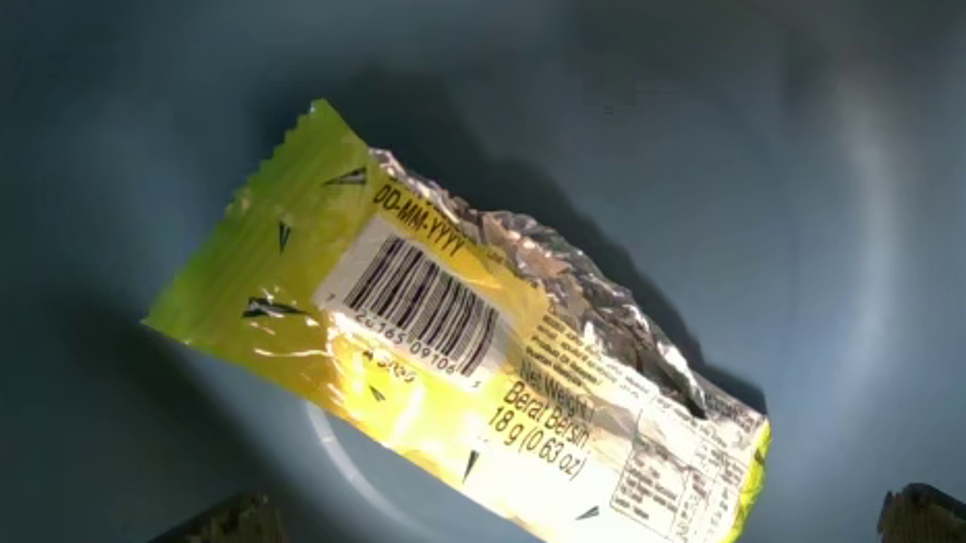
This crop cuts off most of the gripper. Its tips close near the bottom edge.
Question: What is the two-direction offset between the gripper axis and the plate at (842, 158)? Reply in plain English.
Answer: Just 0.061 metres right and 0.031 metres up.

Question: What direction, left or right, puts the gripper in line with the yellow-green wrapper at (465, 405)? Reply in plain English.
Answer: Left.

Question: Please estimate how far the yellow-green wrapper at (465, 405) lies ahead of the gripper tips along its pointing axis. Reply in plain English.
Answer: Estimated 0.024 metres.

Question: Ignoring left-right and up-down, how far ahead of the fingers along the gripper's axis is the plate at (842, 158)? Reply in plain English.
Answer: Roughly 0.080 metres ahead of the tips.

